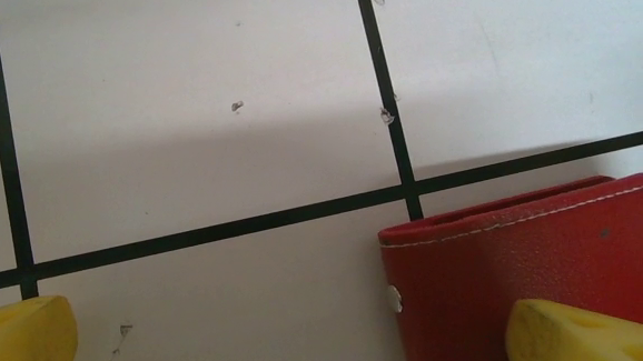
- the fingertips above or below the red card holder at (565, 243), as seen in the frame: below
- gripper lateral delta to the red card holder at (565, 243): right: 65mm
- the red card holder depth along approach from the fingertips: 15mm
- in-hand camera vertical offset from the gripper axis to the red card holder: up: 9mm
